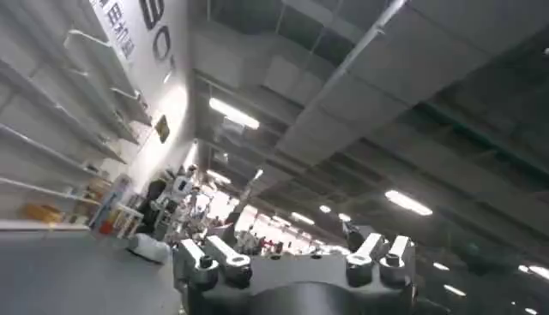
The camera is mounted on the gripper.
**Question:** Which would the camera see as farther away: the spot at (478,127) or the spot at (462,28)? Answer in a sentence.
**Answer:** Comparing the spot at (462,28) and the spot at (478,127), the more distant object is the spot at (478,127).

**Question:** Tell me the distance from the viewpoint to the spot at (467,43). Use feet. No need to be exact. Answer in a sentence.
**Answer:** In camera coordinates, the spot at (467,43) has a depth of 8 feet.

**Question:** dist the spot at (462,28) to the spot at (45,174)? Use feet. No need to be exact. Answer in a sentence.
**Answer:** The distance separating the spot at (462,28) and the spot at (45,174) is roughly 14 feet.

**Question:** How far does the spot at (45,174) lie from the point of view of this shot? Use feet. No need to be exact. Answer in a sentence.
**Answer:** In camera coordinates, the spot at (45,174) has a depth of 9 feet.

